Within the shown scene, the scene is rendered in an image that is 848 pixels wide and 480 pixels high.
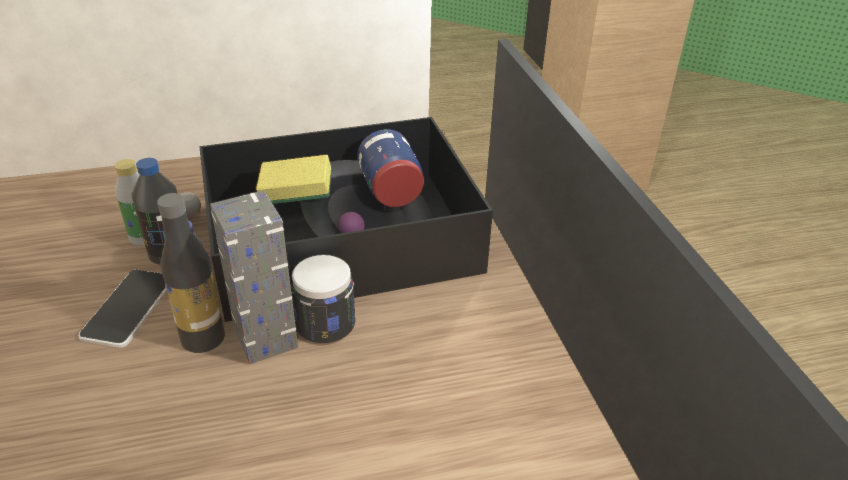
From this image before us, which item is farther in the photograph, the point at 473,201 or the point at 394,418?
the point at 473,201

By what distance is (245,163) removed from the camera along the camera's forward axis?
121.9cm

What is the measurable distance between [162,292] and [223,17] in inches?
23.91

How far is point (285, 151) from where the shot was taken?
122.8cm

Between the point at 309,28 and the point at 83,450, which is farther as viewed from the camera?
the point at 309,28

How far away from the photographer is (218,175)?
1.218 metres

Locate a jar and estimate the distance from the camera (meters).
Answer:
(390, 168), 1.107 meters

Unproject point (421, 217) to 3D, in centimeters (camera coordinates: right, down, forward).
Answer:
(-0.4, -3.8, 120.5)

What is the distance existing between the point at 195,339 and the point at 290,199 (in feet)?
0.870

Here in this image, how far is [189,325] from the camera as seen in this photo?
3.106 ft

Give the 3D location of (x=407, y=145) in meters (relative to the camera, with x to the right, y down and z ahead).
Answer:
(-0.027, -0.153, 1.168)

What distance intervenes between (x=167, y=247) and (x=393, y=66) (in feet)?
2.624

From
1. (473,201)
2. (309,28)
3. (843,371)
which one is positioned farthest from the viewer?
(843,371)

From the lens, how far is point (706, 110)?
10.620ft

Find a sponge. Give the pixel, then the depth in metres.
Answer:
(296, 179), 1.101 metres

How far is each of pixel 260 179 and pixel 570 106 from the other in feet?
5.272

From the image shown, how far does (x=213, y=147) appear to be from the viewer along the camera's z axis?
1185 millimetres

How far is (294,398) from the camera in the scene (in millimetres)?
919

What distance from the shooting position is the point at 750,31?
334.6 cm
